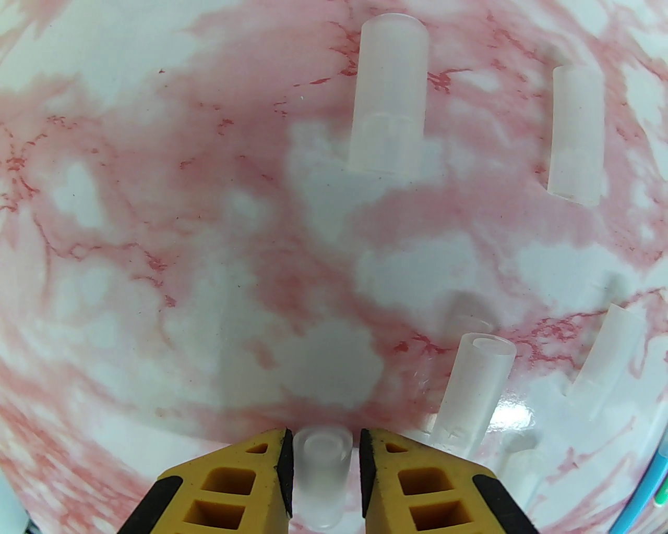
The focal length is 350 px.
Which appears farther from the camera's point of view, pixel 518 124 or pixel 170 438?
pixel 170 438

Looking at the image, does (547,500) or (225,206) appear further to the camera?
(547,500)

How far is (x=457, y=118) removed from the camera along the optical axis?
2.93 inches

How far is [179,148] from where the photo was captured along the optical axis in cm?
7.8

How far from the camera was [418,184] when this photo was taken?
0.078 meters

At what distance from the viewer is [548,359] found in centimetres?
8.7

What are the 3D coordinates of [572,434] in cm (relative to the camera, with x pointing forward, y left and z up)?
(9.4, -9.2, -6.2)

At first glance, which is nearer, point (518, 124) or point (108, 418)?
point (518, 124)

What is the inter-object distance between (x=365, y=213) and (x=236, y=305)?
38 millimetres

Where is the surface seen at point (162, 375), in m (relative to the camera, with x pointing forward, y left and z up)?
(0.091, 0.047, -0.031)

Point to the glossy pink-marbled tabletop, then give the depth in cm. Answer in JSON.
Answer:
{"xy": [157, 234], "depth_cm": 8.2}

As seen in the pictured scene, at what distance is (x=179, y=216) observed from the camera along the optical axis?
8.1 centimetres

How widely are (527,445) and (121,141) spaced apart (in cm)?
15.7

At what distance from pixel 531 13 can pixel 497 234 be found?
6.9 cm

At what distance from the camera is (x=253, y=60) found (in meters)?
0.073

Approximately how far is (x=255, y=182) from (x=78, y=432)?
0.390ft

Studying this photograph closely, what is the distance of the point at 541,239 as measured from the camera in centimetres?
8.0

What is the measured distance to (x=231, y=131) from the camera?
0.077 m
